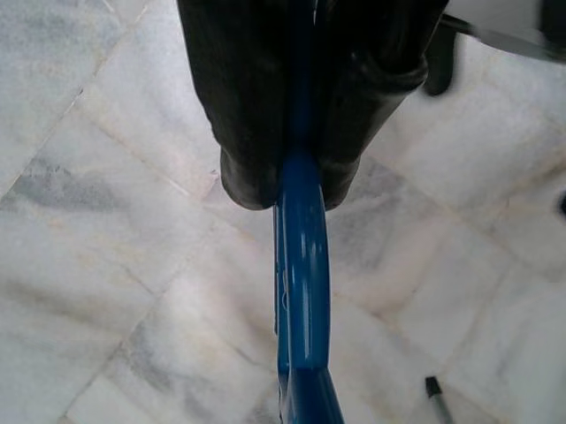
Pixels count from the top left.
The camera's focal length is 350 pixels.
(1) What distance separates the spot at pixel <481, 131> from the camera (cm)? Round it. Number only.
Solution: 65
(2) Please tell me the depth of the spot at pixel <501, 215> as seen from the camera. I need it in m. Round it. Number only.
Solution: 0.67
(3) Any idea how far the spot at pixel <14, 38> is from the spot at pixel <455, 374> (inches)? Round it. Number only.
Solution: 41
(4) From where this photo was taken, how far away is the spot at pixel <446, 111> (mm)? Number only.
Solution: 642
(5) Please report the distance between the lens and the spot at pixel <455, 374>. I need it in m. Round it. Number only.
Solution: 0.71
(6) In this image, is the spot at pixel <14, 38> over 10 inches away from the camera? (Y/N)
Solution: Y.
